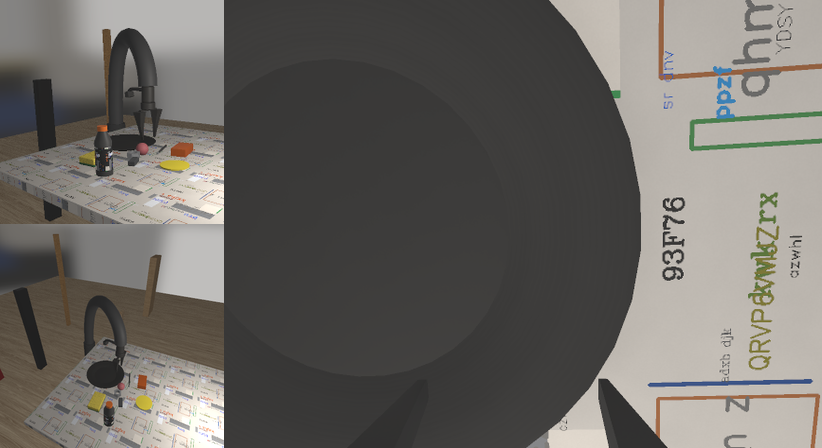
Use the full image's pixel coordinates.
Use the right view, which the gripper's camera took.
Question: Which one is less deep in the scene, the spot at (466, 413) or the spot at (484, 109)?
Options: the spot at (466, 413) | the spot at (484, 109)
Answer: the spot at (484, 109)

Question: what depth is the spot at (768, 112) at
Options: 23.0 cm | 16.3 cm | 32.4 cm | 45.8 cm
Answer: 16.3 cm

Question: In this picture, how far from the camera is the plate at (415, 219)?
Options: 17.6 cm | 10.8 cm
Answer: 17.6 cm

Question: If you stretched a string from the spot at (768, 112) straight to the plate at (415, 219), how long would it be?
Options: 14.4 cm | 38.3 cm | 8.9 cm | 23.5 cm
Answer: 14.4 cm

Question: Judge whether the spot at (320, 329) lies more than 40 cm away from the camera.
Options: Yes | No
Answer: No

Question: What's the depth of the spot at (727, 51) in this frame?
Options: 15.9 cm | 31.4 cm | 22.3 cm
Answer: 15.9 cm

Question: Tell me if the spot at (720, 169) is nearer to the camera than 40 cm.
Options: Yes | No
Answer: Yes

